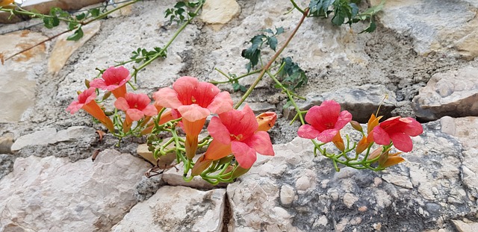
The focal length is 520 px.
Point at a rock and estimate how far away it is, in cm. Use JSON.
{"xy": [352, 101], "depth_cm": 59.6}
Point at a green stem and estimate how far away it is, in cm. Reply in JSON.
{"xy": [272, 60], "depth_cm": 64.5}
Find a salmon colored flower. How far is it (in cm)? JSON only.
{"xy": [193, 106], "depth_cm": 44.1}
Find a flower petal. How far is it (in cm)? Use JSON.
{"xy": [193, 112], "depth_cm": 43.2}
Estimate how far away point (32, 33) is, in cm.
83.8
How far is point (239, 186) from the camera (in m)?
0.538
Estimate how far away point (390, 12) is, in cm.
68.3
